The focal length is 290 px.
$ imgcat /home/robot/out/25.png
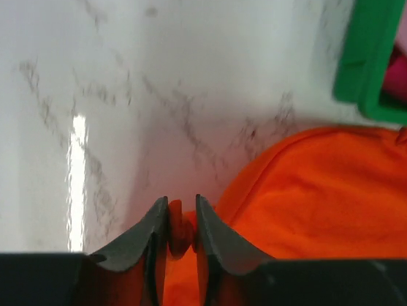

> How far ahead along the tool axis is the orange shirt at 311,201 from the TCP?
7.6 centimeters.
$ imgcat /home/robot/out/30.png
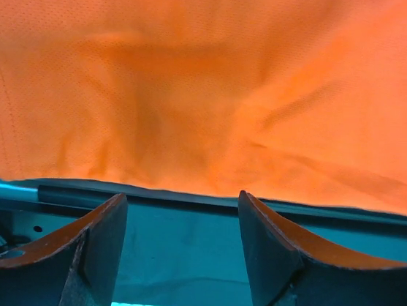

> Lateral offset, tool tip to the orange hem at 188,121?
0.4 centimeters right.
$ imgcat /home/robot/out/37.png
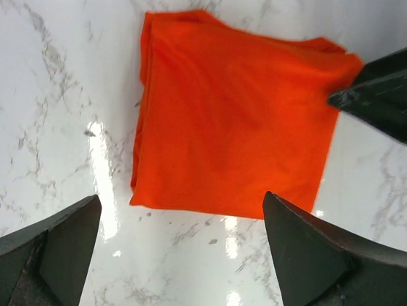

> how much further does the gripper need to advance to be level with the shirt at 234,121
14.2 centimeters.
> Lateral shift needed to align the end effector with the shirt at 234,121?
5.4 centimeters right.
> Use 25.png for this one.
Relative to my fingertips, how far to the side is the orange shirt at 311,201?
13.2 centimeters right.
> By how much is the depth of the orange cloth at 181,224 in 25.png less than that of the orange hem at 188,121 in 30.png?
3.6 centimeters.
